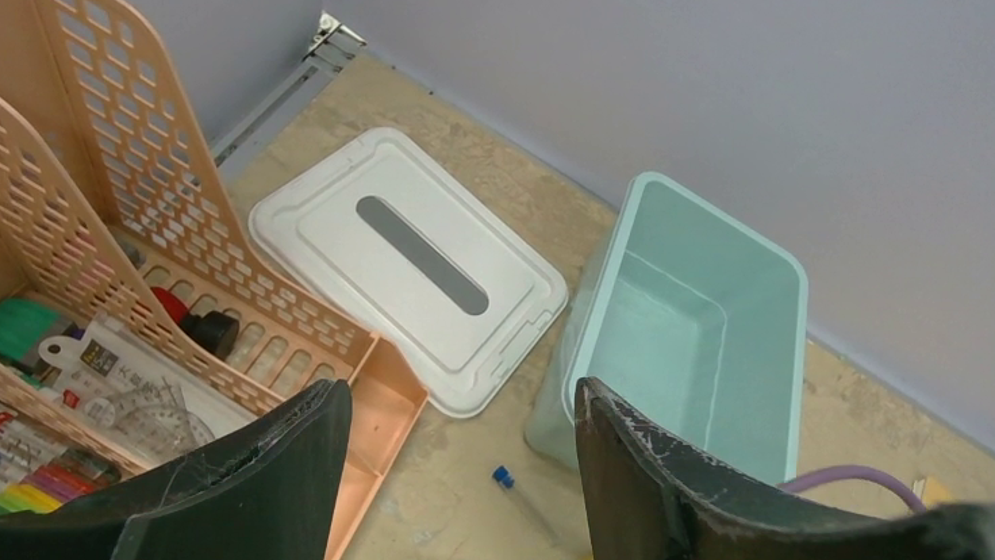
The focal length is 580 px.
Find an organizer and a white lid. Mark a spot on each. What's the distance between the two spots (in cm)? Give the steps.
Organizer: at (72, 234), depth: about 33.1 cm
White lid: at (411, 263), depth: about 58.3 cm
Difference in the image plane: about 16.1 cm
Depth difference = 58.3 - 33.1 = 25.2 cm
Distance = sqrt(difference in the image plane^2 + depth difference^2) = sqrt(16.1^2 + 25.2^2) = 29.9 cm
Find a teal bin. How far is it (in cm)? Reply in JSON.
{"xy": [694, 330], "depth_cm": 69.0}
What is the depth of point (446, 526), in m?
0.499
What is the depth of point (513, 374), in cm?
58.7
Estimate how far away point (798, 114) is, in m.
0.574
